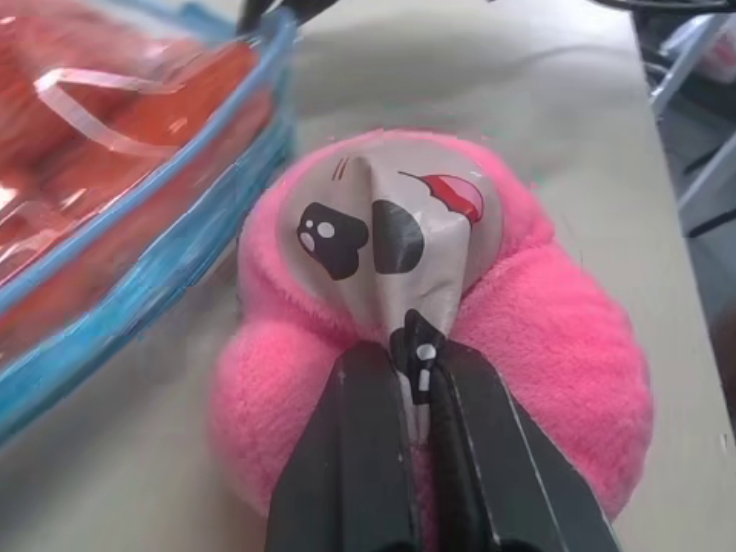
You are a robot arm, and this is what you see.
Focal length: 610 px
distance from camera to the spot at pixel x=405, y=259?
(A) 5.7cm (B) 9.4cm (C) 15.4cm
B
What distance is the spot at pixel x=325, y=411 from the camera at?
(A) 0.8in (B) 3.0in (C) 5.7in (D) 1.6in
B
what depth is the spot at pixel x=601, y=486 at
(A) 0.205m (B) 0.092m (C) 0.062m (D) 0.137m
B
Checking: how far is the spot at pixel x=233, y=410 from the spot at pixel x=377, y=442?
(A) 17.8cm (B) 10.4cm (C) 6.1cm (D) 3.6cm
D
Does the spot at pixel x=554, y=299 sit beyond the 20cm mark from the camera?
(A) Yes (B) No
B
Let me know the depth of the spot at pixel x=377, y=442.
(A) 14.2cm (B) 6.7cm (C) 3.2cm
B
